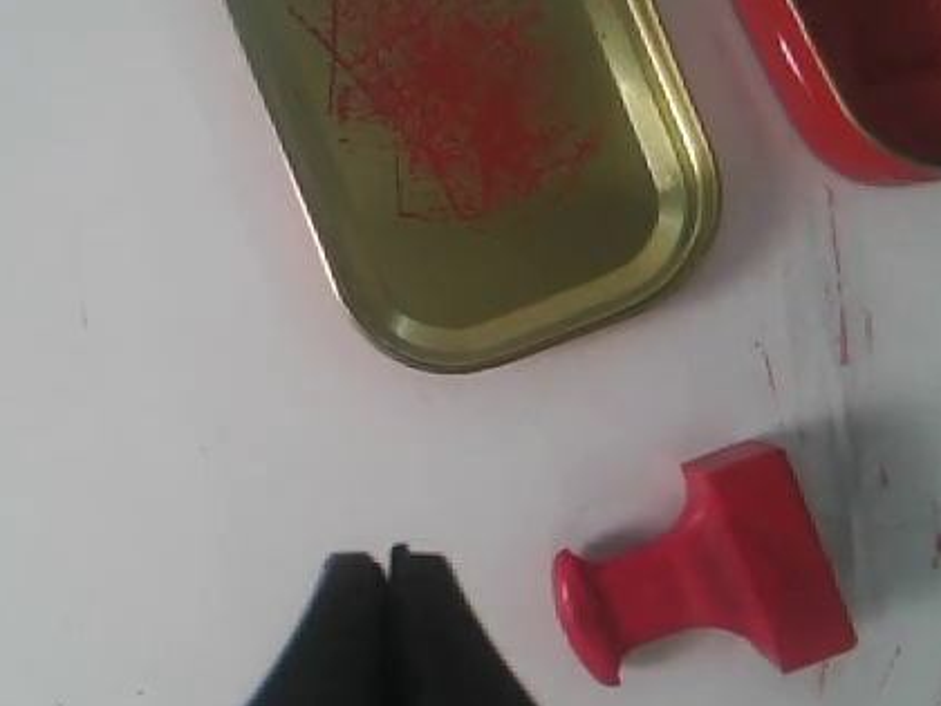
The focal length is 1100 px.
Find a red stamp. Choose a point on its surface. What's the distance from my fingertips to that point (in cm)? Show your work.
Where the fingertips would meet: pixel (386, 634), depth ≈ 12.0 cm
Red stamp: pixel (709, 588), depth ≈ 22.3 cm
Forward = object depth - fingertip depth = 22.3 - 12.0 = 10.3 cm
Right of the fingertips ≈ 6.6 cm
Down from the fingertips ≈ 1.8 cm
Straight-line distance = √(forward² + right² + down²) = √(10.3² + 6.6² + 1.8²) = 12.4 cm
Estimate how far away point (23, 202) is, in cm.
23.2
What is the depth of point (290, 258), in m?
0.24
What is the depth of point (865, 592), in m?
0.24
